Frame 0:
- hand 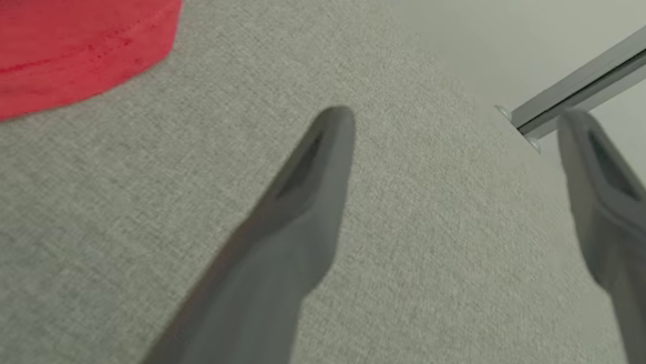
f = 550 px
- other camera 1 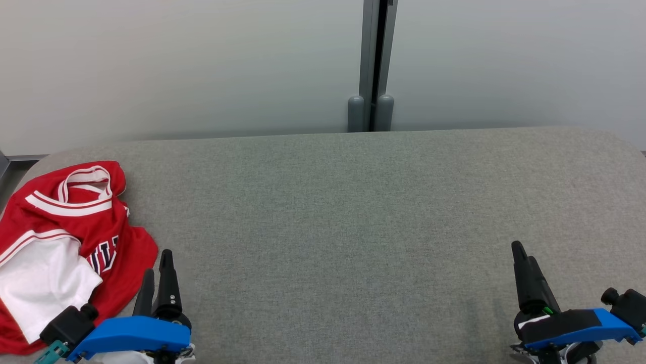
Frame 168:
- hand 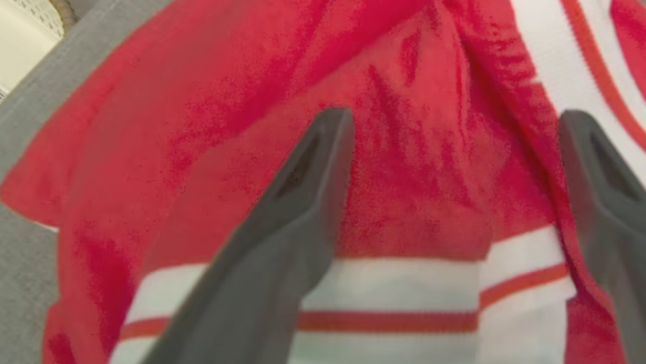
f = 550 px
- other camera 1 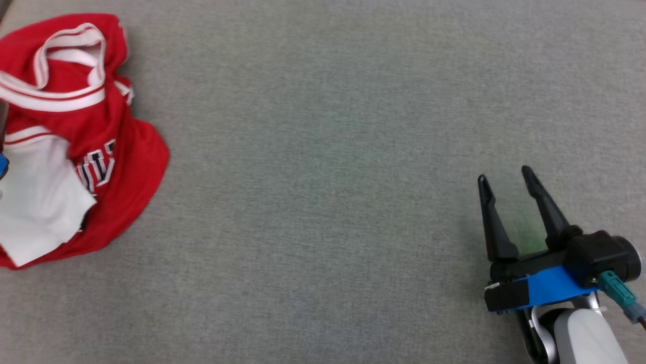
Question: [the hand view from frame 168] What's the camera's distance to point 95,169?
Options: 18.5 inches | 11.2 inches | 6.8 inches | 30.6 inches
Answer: 6.8 inches

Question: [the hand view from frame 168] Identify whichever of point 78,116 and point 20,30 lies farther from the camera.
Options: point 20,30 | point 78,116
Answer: point 20,30

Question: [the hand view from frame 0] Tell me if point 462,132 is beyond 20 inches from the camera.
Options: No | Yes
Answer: No

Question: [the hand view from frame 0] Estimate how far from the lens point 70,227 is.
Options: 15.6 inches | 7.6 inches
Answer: 7.6 inches

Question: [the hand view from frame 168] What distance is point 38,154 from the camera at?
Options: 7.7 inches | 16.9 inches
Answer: 7.7 inches

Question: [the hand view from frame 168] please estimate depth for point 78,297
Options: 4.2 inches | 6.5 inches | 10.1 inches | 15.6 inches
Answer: 6.5 inches

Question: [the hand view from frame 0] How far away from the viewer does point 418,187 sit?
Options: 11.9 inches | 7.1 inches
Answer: 11.9 inches

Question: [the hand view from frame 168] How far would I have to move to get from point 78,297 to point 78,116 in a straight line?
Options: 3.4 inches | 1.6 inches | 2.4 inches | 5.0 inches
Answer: 2.4 inches

